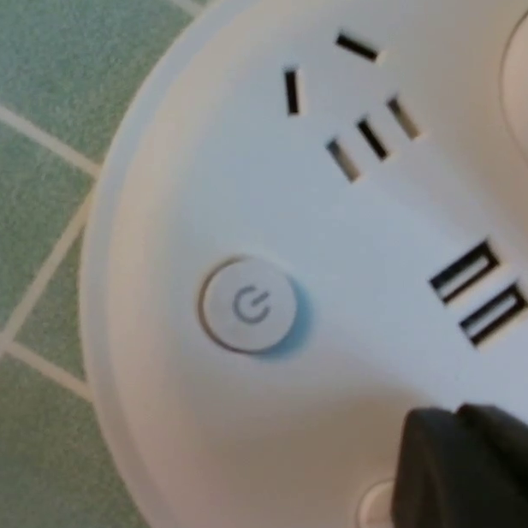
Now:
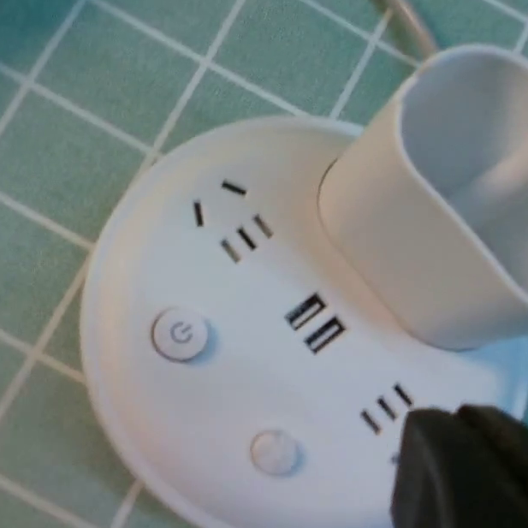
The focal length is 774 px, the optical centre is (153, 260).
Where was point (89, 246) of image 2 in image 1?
[96, 170]
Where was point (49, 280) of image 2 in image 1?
[30, 224]
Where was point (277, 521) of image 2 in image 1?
out of view
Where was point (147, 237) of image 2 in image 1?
[192, 163]
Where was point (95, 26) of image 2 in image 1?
out of view
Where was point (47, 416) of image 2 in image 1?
[21, 444]
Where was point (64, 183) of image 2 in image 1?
[60, 63]
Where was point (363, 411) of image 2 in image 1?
out of view
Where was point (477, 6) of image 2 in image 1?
out of view
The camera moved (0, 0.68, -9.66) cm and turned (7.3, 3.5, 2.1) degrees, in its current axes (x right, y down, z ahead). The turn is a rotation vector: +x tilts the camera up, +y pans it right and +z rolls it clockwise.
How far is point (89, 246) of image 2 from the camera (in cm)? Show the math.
In image 1: (96, 170)
Lens distortion: small
Without the rotation = (96, 170) rotated by (-7.3, -3.5, -2.1) degrees = (47, 272)
Disparity in x = 47 − 89 = -42 px
Pixels from centre = 47 − 153 = -106 px
Depth = (focal length × move right − pixels from centre × move ahead) / disparity = (774 × 0 − (-106) × (-9.66)) / (-42) = (0 − 1023.96) / (-42) = -1023.96 / (-42) = 24.4 cm
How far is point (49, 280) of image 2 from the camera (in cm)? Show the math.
In image 1: (30, 224)
Lens distortion: small
Without the rotation = (30, 224) rotated by (-7.3, -3.5, -2.1) degrees = (-19, 328)
Disparity in x = -19 − 49 = -68 px
Pixels from centre = -19 − 153 = -172 px
Depth = (focal length × move right − pixels from centre × move ahead) / disparity = (774 × 0 − (-172) × (-9.66)) / (-68) = (0 − 1661.52) / (-68) = -1661.52 / (-68) = 24.4 cm
